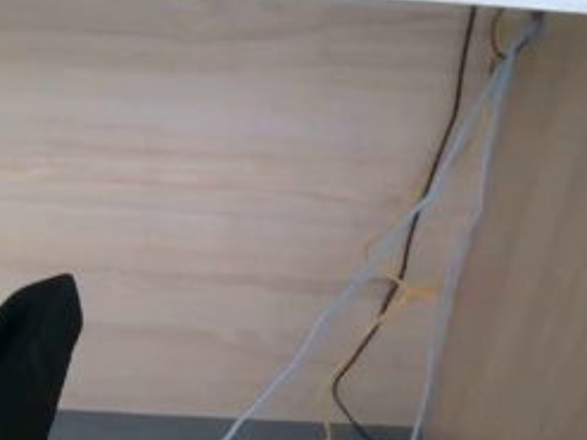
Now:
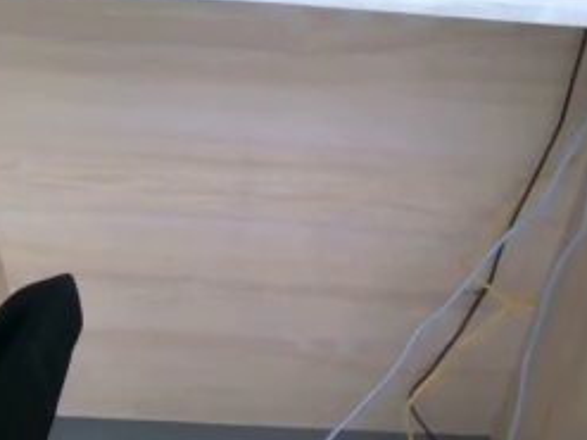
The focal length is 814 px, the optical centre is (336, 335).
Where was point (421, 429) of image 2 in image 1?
[346, 419]
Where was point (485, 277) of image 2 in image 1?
[396, 266]
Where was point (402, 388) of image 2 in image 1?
[327, 379]
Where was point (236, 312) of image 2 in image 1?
[155, 301]
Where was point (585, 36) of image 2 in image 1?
[471, 21]
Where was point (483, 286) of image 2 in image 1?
[393, 275]
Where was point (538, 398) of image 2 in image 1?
[452, 387]
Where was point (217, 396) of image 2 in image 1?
[144, 385]
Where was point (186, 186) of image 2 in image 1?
[92, 173]
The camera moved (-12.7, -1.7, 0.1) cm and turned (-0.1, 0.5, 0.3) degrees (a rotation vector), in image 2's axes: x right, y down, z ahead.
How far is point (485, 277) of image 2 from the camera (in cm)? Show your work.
Match in image 1: (396, 266)
Lens distortion: small
Without the rotation = (396, 266) rotated by (0.1, -0.5, -0.3) degrees = (389, 264)
Disparity in x = 389 − 485 = -96 px
Pixels from centre = 389 − 336 = 53 px
Depth = (focal length × move right − pixels from centre × move ahead) ÷ disparity = (814 × (-12.7) − 53 × 0.1) ÷ (-96) = (-10337.8 − 5.3) ÷ (-96) = -10343.1 ÷ (-96) = 107.7 cm
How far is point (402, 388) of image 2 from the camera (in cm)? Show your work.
Match in image 1: (327, 379)
Lens distortion: small
Without the rotation = (327, 379) rotated by (0.1, -0.5, -0.3) degrees = (320, 378)
Disparity in x = 320 − 402 = -82 px
Pixels from centre = 320 − 336 = -16 px
Depth = (focal length × move right − pixels from centre × move ahead) ÷ disparity = (814 × (-12.7) − (-16) × 0.1) ÷ (-82) = (-10337.8 − (-1.6)) ÷ (-82) = -10336.2 ÷ (-82) = 126.1 cm
